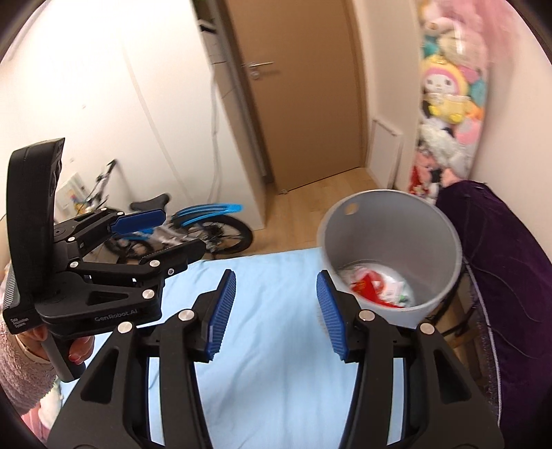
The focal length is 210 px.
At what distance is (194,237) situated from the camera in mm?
1049

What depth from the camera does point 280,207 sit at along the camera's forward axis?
1.566 m

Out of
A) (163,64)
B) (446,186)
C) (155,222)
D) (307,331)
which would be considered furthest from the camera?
(163,64)

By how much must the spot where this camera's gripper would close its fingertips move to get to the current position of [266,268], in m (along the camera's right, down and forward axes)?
(-0.027, 0.100, 0.489)

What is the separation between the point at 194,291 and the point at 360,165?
166.3 cm

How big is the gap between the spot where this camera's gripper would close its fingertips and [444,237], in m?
0.304

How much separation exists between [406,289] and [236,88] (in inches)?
58.04

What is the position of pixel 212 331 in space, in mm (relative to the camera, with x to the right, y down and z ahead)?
(-25, 43, 74)

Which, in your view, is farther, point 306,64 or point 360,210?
point 306,64

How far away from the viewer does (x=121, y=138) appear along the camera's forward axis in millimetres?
888

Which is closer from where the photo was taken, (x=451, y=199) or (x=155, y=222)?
(x=155, y=222)

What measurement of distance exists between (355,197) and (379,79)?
1.341 m

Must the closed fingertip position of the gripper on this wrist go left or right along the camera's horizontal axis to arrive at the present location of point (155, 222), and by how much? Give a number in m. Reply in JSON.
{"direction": "left", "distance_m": 0.123}

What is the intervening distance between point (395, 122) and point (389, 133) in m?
0.096

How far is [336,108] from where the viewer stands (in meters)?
1.324

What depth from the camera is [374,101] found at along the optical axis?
1.285 metres

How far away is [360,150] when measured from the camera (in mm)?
1617

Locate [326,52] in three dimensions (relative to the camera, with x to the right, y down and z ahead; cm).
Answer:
(33.1, -110.1, 102.6)

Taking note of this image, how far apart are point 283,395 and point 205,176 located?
1087 mm

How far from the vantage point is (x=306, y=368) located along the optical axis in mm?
393

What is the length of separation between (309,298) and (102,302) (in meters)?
0.499

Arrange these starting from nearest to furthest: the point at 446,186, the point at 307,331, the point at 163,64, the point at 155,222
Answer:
the point at 155,222, the point at 307,331, the point at 446,186, the point at 163,64

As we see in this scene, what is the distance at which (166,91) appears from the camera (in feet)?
2.540

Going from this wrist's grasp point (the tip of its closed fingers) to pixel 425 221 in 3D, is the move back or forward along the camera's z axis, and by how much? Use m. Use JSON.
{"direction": "forward", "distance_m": 0.180}

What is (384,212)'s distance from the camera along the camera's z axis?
0.363 m

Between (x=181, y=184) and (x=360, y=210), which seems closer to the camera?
(x=360, y=210)

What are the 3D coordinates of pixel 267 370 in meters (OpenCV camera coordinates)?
(-0.019, 0.343, 0.407)
